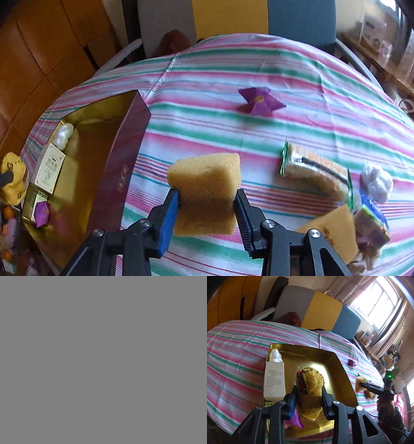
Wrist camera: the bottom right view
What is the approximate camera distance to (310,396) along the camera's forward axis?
9.2 centimetres

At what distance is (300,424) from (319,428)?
76 millimetres

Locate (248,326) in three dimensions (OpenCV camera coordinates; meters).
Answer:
(-0.360, -0.237, 0.326)

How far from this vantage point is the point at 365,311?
918 mm

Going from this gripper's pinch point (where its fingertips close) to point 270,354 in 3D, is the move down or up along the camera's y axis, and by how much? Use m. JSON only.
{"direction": "up", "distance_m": 0.070}

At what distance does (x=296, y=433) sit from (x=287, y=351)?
27.8 centimetres

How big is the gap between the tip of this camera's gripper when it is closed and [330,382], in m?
0.195

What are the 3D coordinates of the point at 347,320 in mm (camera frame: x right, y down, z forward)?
(504, -593, 833)

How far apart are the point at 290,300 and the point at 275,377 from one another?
3.043 feet

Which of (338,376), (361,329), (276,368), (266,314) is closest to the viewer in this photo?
(276,368)

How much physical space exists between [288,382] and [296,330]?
0.335m

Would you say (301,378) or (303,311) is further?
(303,311)

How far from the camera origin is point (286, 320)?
2.463 ft

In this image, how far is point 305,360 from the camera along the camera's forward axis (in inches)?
12.76

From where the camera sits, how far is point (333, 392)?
275mm

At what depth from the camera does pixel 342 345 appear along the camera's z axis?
0.516 meters

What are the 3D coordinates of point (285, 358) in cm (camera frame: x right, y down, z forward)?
(-8.8, -2.7, 28.9)

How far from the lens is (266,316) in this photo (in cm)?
57.2

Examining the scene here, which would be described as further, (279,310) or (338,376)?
(279,310)

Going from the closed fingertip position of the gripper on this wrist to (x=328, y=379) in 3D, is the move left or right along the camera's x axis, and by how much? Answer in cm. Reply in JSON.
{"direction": "right", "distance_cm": 7.7}

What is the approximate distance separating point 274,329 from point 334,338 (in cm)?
40.1

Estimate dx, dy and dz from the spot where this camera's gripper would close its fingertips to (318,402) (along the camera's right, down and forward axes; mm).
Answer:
(14, 11, -36)

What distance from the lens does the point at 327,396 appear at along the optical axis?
0.281 ft

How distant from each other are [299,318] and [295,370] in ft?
2.425

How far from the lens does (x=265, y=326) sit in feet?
1.210

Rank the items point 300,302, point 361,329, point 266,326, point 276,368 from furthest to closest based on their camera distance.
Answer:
point 361,329 > point 300,302 > point 266,326 > point 276,368

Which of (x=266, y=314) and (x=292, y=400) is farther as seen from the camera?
(x=266, y=314)
